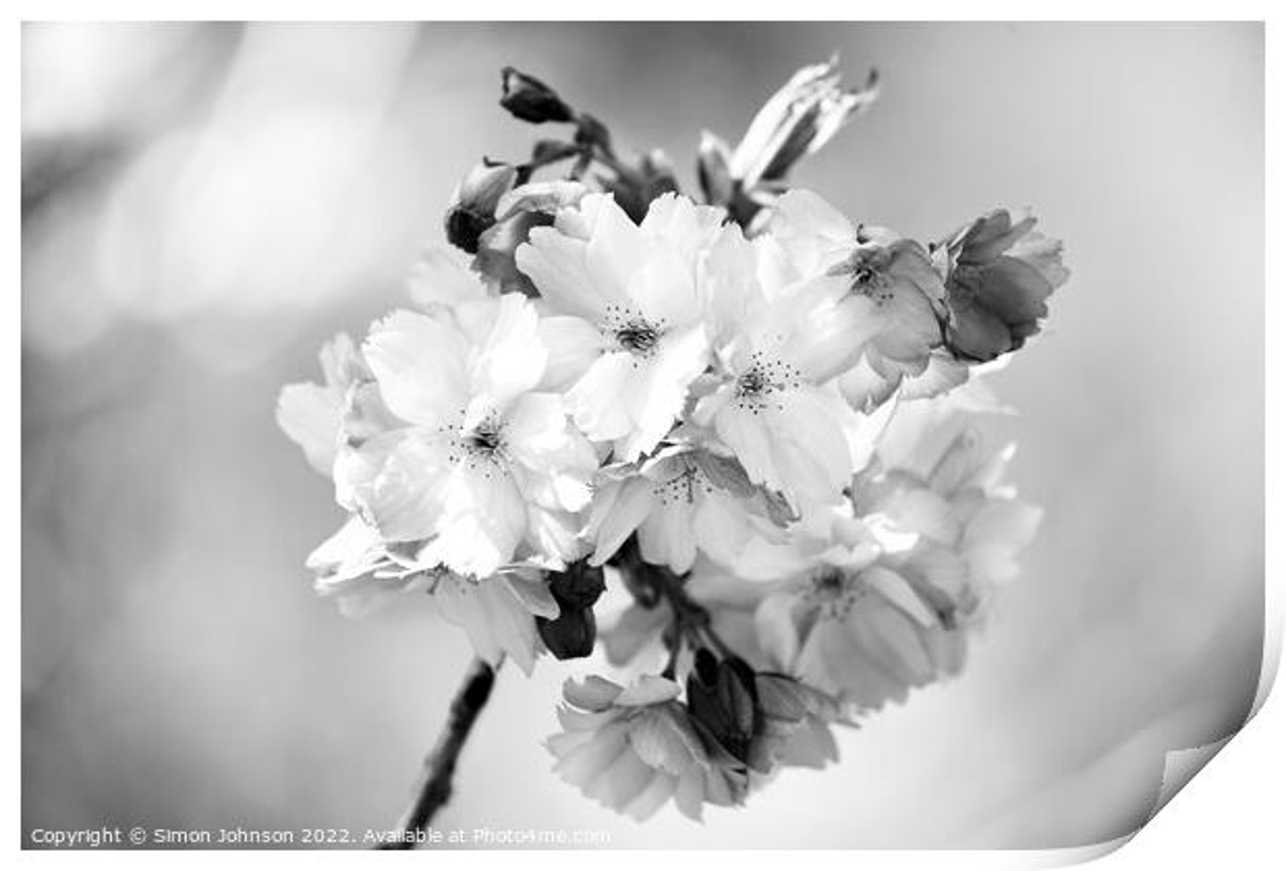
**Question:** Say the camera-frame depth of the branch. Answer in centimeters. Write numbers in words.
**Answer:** thirty-six centimetres

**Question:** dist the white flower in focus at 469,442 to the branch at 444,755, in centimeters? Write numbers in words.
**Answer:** eight centimetres

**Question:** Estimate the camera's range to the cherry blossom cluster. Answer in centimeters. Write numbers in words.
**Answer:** twenty-nine centimetres

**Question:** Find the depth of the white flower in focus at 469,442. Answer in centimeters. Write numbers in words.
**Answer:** thirty-one centimetres

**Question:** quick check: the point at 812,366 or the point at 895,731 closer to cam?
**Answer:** the point at 812,366

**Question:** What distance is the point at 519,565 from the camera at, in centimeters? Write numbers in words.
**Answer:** thirty centimetres

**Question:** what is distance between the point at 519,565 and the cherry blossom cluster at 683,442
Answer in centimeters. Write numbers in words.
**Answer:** three centimetres

